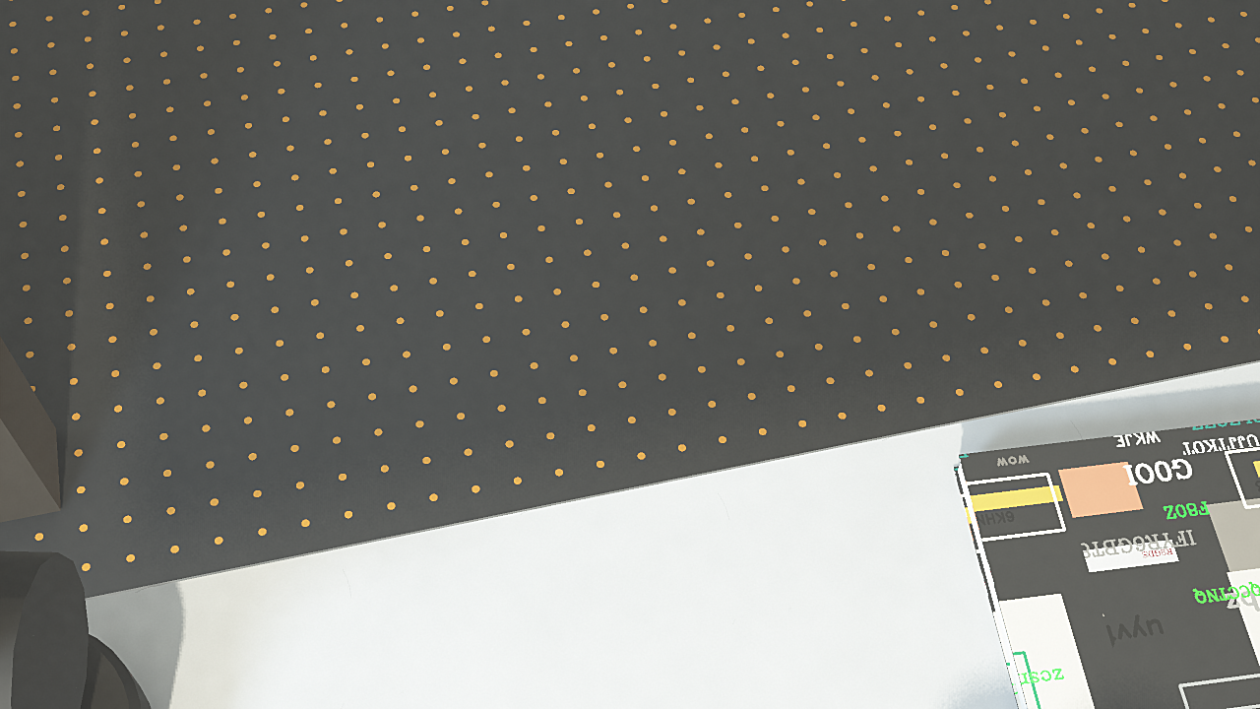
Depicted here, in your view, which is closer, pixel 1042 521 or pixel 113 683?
pixel 113 683

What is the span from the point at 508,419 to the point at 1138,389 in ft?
3.27

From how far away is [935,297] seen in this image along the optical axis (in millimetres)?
1815

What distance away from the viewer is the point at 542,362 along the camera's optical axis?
1.76 meters

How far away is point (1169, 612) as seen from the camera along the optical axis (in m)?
0.73

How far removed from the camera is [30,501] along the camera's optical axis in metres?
1.63

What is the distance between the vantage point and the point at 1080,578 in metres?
0.74

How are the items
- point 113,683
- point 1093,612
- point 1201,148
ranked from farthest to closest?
point 1201,148 > point 1093,612 > point 113,683

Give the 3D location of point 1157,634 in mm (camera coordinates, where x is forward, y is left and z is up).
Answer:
(727, -236, -125)

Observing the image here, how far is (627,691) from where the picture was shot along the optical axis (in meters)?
0.72

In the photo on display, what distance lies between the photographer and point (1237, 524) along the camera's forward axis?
0.76 meters

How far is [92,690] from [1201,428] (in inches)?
20.53

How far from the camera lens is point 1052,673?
717mm

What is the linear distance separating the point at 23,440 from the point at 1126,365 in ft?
3.76

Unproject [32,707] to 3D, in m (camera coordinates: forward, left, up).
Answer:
(0.577, 0.212, -0.125)

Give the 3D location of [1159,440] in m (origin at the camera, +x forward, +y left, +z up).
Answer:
(0.778, -0.253, -0.041)

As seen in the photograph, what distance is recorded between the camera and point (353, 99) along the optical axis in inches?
76.64

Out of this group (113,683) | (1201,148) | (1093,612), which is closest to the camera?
(113,683)

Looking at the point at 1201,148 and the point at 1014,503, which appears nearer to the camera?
the point at 1014,503

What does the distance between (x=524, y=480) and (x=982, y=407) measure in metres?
0.50

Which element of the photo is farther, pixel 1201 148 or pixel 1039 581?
pixel 1201 148

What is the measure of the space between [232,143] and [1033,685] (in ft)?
4.64

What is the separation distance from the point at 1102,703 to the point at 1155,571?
7.1cm
